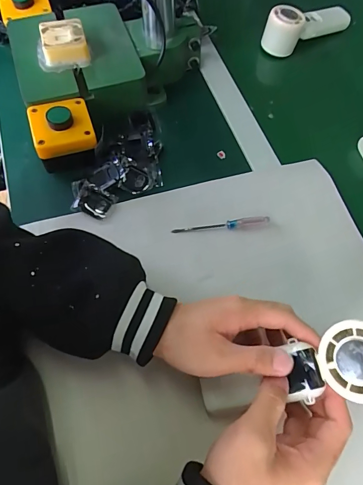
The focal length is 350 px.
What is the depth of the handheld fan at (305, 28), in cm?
57.8
